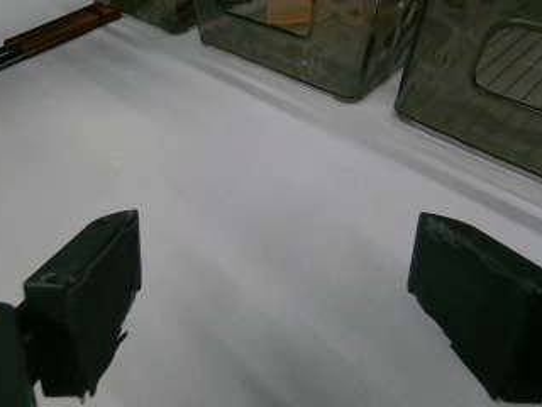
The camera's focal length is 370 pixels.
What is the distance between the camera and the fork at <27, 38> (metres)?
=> The fork at <27, 38> has a depth from the camera of 0.299 metres.
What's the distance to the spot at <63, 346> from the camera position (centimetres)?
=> The depth of the spot at <63, 346> is 5.9 centimetres.
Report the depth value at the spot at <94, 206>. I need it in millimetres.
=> The distance between the lens and the spot at <94, 206> is 180 millimetres.
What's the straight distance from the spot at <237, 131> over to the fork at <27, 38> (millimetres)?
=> Between the spot at <237, 131> and the fork at <27, 38>, the distance is 232 millimetres.
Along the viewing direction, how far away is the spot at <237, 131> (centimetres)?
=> The z-distance from the camera to the spot at <237, 131> is 21.6 centimetres.
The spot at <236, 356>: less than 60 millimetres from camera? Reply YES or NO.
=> NO
